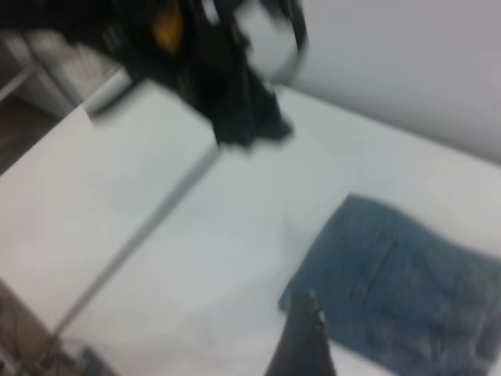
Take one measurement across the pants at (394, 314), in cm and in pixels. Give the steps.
Physical size ≈ 19.6 cm
Opposite edges: (372, 361), (434, 233)
Size in the image = √((434 - 372)² + (361 - 233)²) = 142 px
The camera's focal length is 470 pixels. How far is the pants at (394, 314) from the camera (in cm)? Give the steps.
Distance = focal length × physical size / size in the image = 470 × 19.6 / 142 = 64.9 cm
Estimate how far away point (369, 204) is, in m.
0.701
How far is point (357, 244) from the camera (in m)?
0.659
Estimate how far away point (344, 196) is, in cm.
75.0
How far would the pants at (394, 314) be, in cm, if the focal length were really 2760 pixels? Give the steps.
Distance = focal length × physical size / size in the image = 2760 × 19.6 / 142 = 381.0 cm
